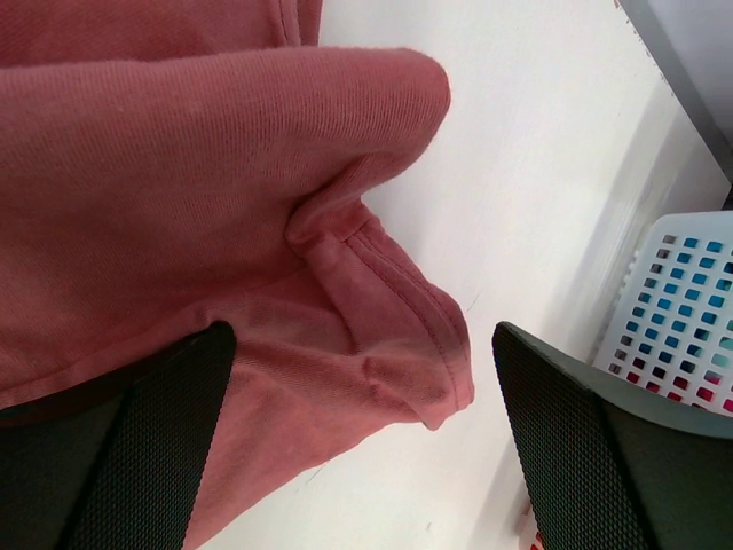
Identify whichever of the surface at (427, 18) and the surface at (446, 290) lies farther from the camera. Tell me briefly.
The surface at (446, 290).
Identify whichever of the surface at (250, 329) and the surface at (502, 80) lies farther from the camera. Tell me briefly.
The surface at (502, 80).
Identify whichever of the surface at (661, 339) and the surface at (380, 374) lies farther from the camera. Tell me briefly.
The surface at (661, 339).
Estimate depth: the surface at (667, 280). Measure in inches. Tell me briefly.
Maybe 11.3 inches.
